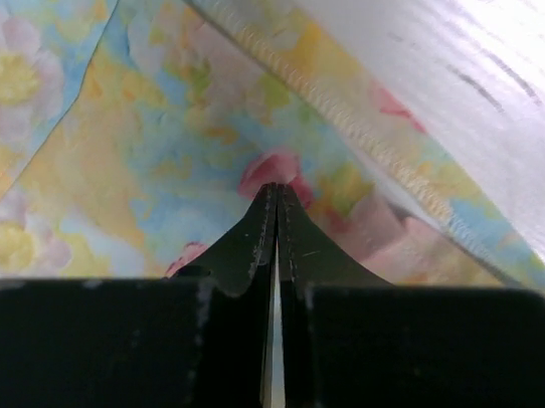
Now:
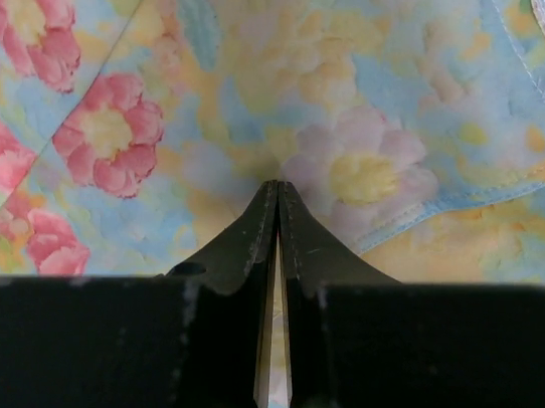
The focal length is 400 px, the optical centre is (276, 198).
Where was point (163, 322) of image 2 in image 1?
on the gripper
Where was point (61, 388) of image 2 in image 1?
on the gripper
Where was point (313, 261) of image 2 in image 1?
on the gripper
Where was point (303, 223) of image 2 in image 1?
on the gripper
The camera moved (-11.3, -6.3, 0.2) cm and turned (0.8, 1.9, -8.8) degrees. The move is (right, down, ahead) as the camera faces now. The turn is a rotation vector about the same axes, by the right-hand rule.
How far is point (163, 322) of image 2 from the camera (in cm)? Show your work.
Same point in image 1: it moves with the camera, so can't triangulate
Estimated depth ~ 3.6 cm
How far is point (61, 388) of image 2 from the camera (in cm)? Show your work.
Same point in image 1: it moves with the camera, so can't triangulate
Estimated depth ~ 3.4 cm
